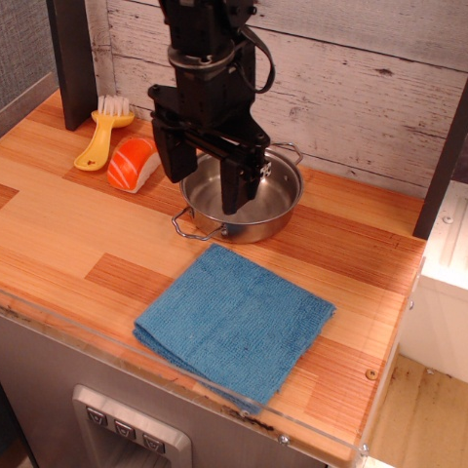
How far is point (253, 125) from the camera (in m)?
0.370
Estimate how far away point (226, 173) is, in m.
0.379
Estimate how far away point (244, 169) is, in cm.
37.4
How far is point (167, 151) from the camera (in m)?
0.417
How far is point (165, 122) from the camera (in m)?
0.406
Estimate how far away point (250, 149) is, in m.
0.371
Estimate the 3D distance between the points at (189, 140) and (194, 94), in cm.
5.0
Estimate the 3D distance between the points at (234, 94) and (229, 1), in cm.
6.8
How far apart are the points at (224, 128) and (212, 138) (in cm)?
2.4
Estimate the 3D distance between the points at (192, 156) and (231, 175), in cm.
7.3
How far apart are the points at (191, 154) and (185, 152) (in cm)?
0.8
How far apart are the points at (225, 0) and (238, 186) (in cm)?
11.6
